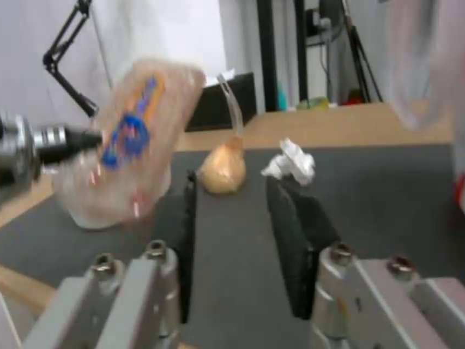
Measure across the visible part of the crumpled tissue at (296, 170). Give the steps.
Real size ≈ 7.0 cm
Edges: (274, 156), (312, 180)
Size in the image = √((312 - 274)² + (180 - 156)²) = 45 px
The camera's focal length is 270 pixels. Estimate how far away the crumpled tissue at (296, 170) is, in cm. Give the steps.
Depth = focal length · real size / size in the image = 270 · 7.0 / 45 = 42.0 cm
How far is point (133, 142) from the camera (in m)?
0.29
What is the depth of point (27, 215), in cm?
54.9
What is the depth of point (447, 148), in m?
0.41
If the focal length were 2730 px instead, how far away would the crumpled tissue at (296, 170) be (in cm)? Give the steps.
Depth = focal length · real size / size in the image = 2730 · 7.0 / 45 = 424.7 cm
